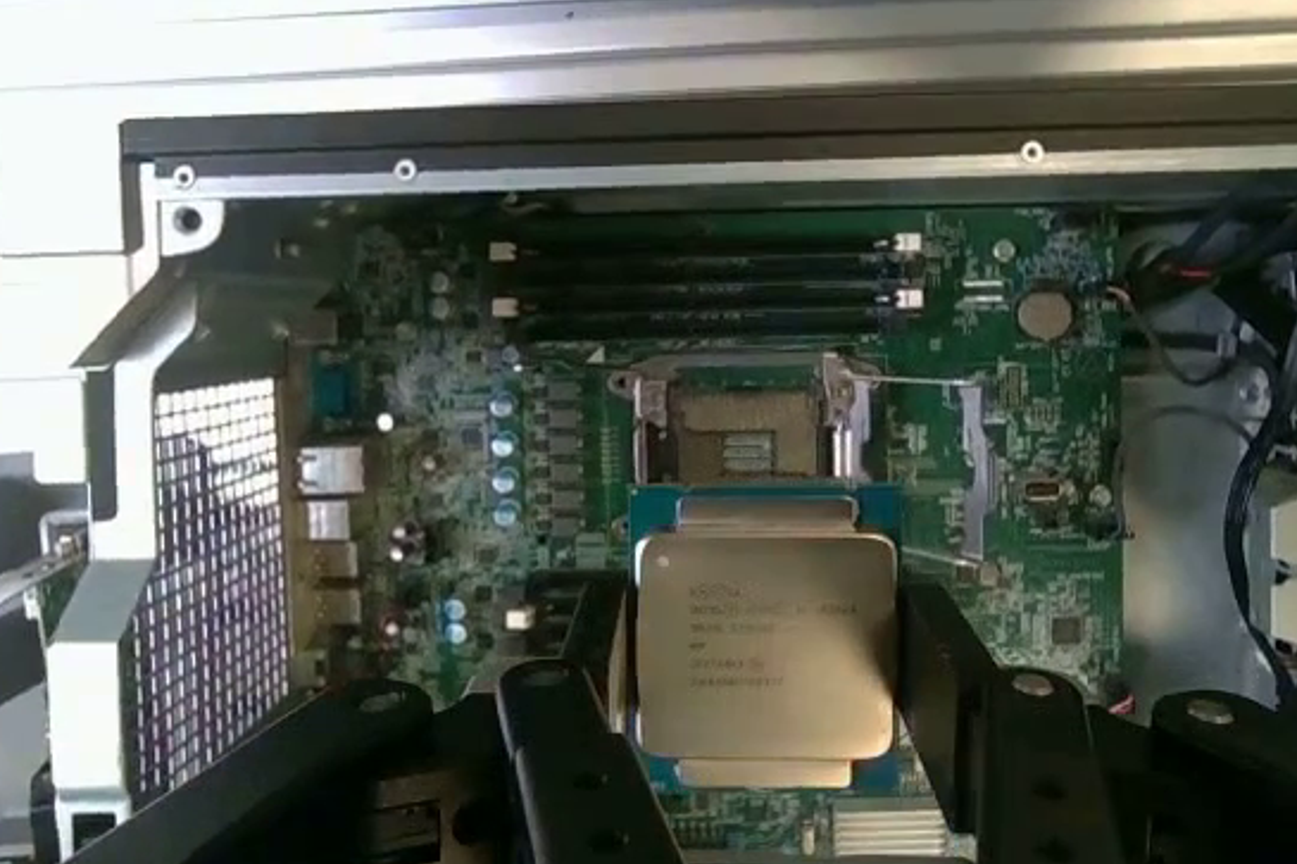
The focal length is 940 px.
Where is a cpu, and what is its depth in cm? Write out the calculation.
Location: (765, 650)
Edges: (761, 787), (766, 492)
Apparent size = √((766 − 761)² + (787 − 492)²) = 295 px
Physical size ≈ 4.3 cm
Distance = focal length × physical size ÷ apparent size = 940 × 4.3 ÷ 295 = 13.7 cm
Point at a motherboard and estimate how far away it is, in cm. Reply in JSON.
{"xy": [998, 479], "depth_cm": 35.7}
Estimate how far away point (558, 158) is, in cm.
20.7
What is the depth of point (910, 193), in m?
0.320
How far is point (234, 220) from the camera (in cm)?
22.1
